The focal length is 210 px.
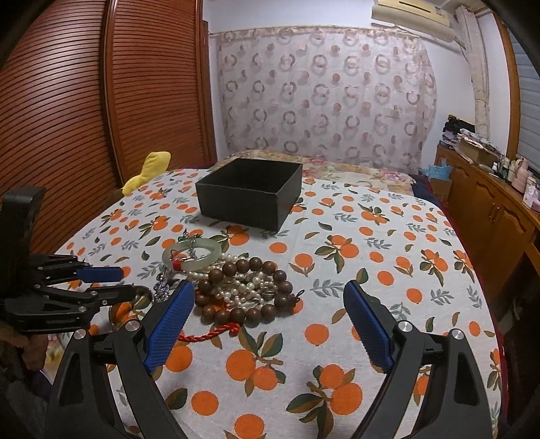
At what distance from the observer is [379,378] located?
0.376ft

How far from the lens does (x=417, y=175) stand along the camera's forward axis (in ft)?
3.99

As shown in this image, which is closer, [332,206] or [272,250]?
[272,250]

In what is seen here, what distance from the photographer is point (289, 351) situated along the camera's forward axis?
147 millimetres

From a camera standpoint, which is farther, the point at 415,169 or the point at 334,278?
the point at 415,169

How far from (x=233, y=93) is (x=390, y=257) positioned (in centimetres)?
235.8

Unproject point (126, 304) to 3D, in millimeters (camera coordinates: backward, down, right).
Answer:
(-179, 84, -156)

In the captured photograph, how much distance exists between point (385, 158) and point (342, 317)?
7.093ft

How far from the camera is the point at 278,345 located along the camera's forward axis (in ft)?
0.50

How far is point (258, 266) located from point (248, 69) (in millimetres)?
2313

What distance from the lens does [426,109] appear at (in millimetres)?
1349

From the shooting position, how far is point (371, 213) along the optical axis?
0.31 metres

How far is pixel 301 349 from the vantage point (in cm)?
14.8

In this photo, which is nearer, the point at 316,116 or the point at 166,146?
the point at 166,146

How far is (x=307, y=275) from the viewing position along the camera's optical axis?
215 millimetres

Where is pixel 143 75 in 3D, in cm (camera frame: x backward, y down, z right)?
(-67.5, -75.4, -62.0)

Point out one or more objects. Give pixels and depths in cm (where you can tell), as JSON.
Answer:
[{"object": "open black box", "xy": [250, 192], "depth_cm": 25.7}, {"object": "yellow plush toy", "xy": [149, 169], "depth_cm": 60.7}, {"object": "jade bangle", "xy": [203, 262]}]

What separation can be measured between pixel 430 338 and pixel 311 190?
1.146 ft
